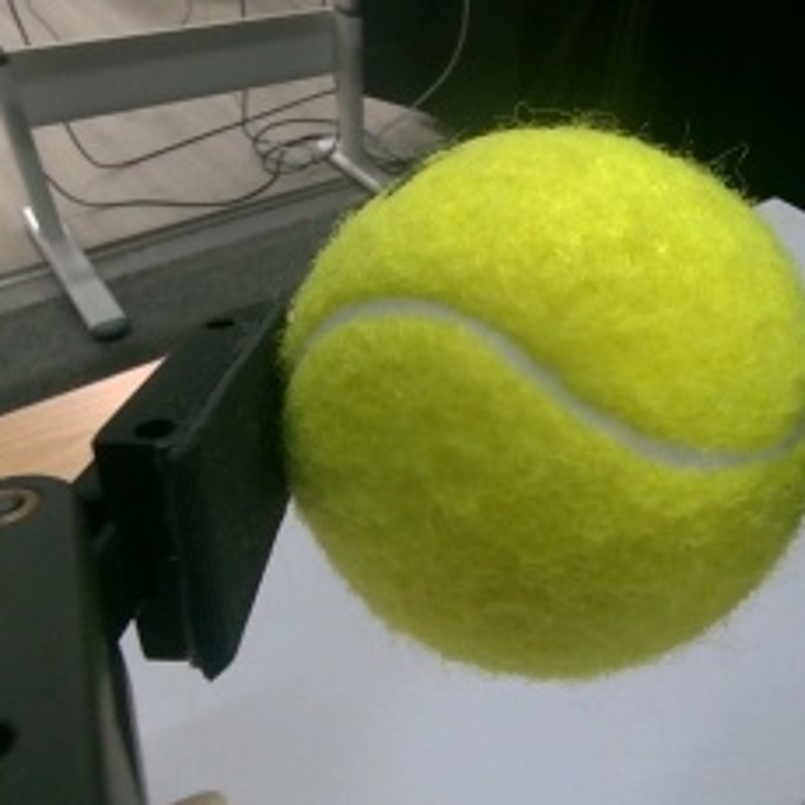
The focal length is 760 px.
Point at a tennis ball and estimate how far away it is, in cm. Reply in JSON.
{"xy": [551, 411], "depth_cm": 8.0}
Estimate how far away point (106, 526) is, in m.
0.078
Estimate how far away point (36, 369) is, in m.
1.424
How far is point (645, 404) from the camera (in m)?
0.080
